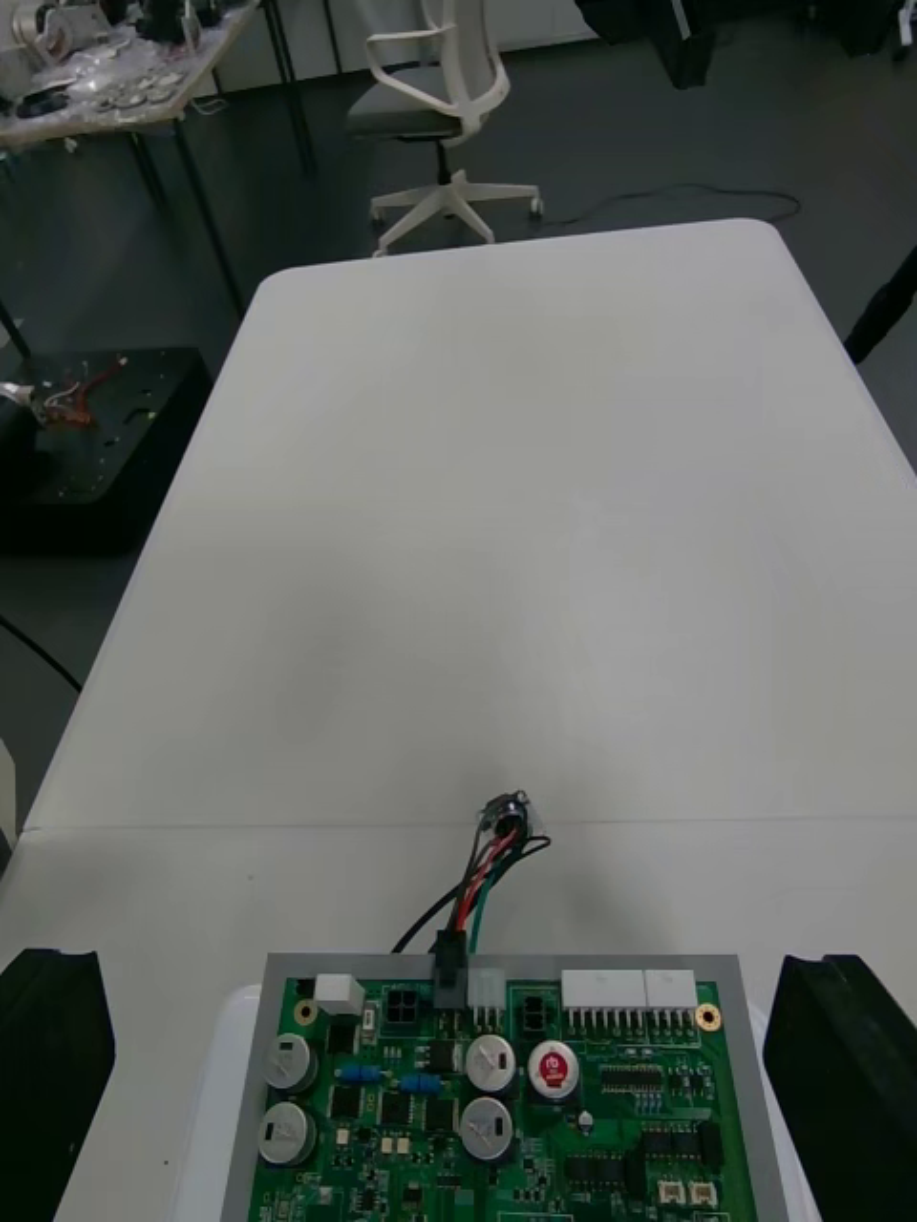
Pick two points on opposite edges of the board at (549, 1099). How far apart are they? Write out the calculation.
True size: about 17.1 cm
Opposite edges: (266, 1099), (736, 1099)
Size in pixels = 736 - 266 = 470 px
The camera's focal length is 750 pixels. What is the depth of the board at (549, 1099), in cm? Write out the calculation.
Depth = focal length * true size / size in pixels = 750 * 17.1 / 470 = 27.3 cm
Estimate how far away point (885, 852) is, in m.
0.46
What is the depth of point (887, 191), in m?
2.60
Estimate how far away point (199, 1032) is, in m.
0.44
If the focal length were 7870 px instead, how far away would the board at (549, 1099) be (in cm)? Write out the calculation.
Depth = focal length * true size / size in pixels = 7870 * 17.1 / 470 = 286.3 cm
